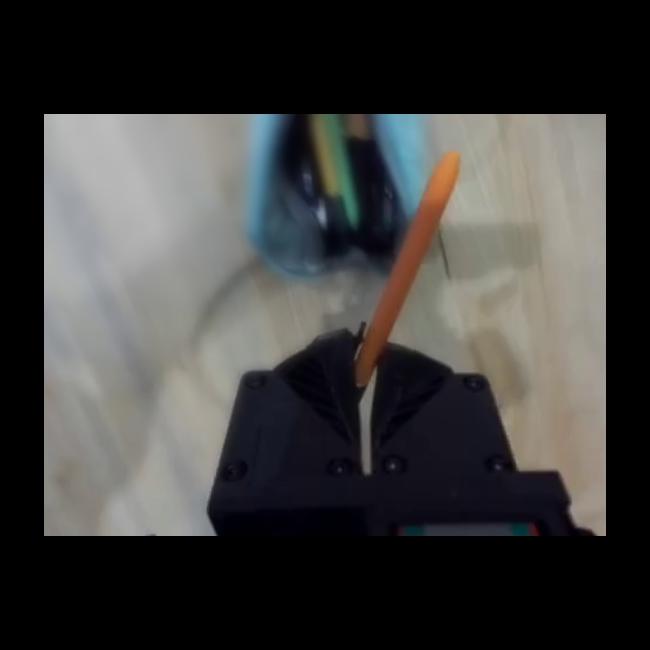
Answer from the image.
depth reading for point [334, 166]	25.5 cm
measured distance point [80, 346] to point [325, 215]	21.2 cm
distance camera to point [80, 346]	33.5 cm
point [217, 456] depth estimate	34.8 cm
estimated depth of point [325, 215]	26.0 cm
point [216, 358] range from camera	33.0 cm
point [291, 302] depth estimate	31.6 cm
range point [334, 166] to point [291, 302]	10.4 cm
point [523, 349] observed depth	31.2 cm
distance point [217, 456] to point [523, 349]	25.1 cm
